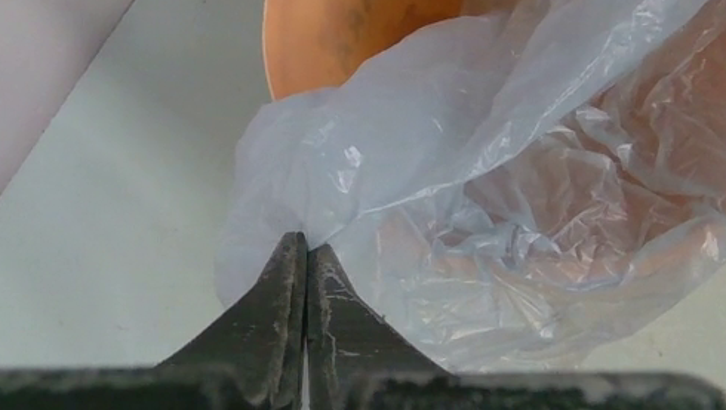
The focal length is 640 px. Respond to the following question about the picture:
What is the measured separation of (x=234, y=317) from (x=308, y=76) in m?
0.234

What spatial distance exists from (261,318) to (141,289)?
20.31 inches

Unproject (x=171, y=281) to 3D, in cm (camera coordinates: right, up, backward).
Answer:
(-17.3, -6.9, -56.3)

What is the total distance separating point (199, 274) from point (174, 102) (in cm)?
17.5

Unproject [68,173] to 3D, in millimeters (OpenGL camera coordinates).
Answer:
(-306, 32, -638)

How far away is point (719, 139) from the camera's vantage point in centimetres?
21.5

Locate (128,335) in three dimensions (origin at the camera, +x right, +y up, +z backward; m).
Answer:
(-0.213, -0.118, -0.566)

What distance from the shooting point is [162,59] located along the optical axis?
62.7cm

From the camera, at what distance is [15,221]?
2.128ft

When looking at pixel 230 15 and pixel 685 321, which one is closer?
pixel 685 321

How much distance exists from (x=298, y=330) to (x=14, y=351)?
2.046ft

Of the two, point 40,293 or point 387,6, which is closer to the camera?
point 387,6

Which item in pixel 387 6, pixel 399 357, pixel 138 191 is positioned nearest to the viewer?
pixel 399 357

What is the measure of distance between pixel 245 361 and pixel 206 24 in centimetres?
59.1

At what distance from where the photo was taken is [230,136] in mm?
576

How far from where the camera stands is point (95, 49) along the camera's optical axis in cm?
66.4

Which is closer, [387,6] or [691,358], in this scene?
[387,6]

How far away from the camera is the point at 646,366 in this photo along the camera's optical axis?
424 millimetres

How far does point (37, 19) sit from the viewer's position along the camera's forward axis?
59.5cm

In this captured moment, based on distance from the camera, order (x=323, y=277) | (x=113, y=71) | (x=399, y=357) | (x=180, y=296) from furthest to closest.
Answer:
(x=113, y=71) > (x=180, y=296) > (x=323, y=277) > (x=399, y=357)

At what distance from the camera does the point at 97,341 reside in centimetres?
57.7

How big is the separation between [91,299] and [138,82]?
22.2 cm

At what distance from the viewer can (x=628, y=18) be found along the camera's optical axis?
17.4cm
